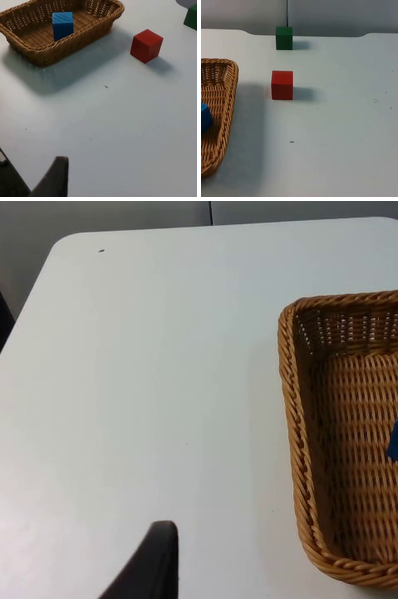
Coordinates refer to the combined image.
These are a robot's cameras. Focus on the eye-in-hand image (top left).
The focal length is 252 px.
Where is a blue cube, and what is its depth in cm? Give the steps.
Position in the image: (62, 25)
Edges: (52, 26), (73, 25)
Apparent size = √((73 − 52)² + (26 − 25)²) = 21 px
True size ≈ 4.9 cm
Depth = focal length × true size / apparent size = 252 × 4.9 / 21 = 58.8 cm
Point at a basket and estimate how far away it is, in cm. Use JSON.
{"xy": [36, 56], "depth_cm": 53.8}
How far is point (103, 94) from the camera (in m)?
0.534
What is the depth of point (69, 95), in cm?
53.0
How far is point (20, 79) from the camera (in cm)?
56.4
